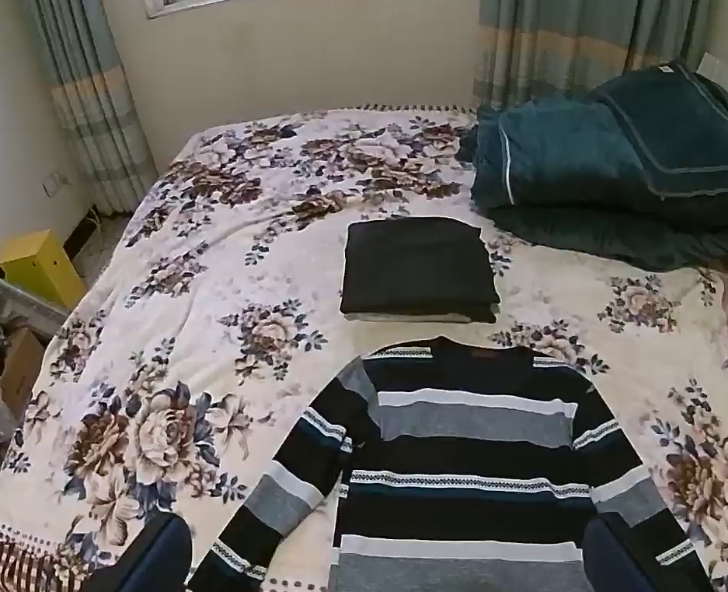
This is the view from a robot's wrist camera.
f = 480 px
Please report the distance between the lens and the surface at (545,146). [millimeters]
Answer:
~1029 mm.
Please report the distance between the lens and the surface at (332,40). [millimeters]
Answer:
~1574 mm.
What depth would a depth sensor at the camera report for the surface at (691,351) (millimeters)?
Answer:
~830 mm.
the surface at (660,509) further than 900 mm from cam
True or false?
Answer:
False.
